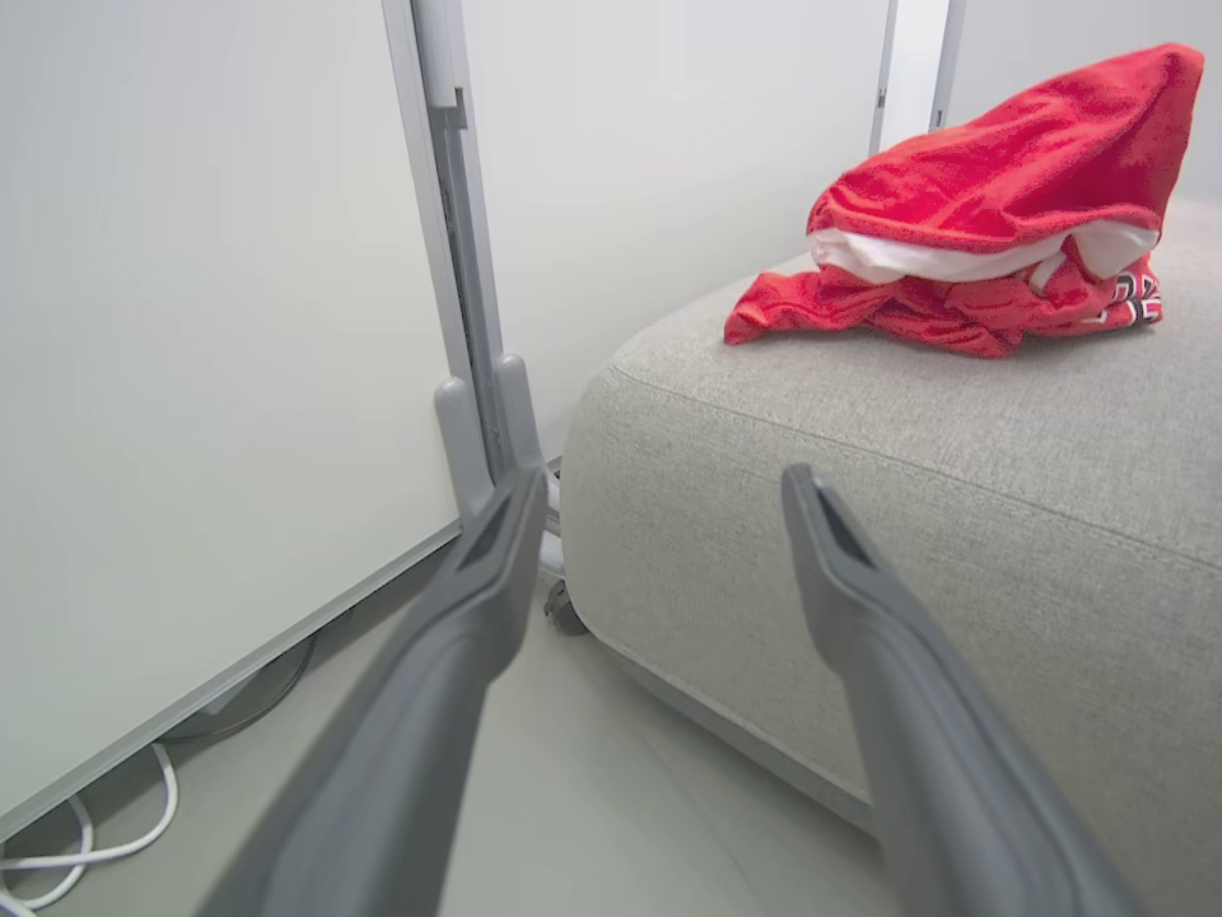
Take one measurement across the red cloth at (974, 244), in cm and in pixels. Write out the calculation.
True size ~ 13.8 cm
Opposite edges: (948, 129), (1000, 356)
Size in the image = sqrt((1000 - 948)**2 + (356 - 129)**2) = 233 px
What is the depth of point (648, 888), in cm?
45.1
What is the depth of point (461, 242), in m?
0.62
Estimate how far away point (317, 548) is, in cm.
56.7
